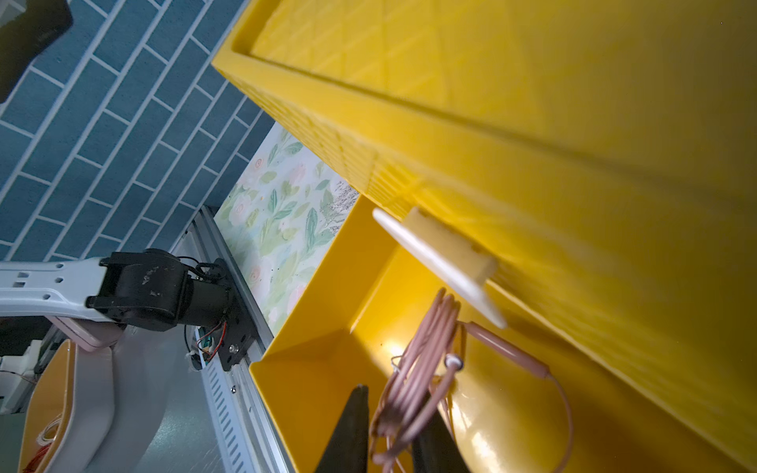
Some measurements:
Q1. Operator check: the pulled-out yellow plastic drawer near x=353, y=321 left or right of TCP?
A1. left

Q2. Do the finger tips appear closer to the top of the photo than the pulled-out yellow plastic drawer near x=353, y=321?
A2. no

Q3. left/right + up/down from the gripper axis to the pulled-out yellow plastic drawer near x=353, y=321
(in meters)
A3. left 0.025, down 0.061

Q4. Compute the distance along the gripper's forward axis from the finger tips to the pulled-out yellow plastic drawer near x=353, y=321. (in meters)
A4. 0.107

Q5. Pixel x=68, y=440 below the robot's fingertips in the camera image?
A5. yes

